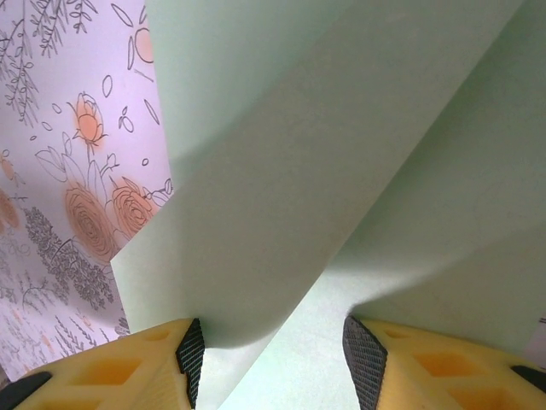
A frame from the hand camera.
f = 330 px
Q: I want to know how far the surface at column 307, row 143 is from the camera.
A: 7.2 cm
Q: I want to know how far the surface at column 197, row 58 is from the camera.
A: 8.5 cm
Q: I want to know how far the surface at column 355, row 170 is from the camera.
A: 7.0 cm
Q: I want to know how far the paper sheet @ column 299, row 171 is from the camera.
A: 7.5 cm
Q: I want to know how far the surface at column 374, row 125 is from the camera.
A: 6.5 cm
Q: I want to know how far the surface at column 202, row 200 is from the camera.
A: 8.9 cm
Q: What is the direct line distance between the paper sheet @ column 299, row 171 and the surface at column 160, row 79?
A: 5.2 cm
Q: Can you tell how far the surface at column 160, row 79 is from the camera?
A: 9.5 cm
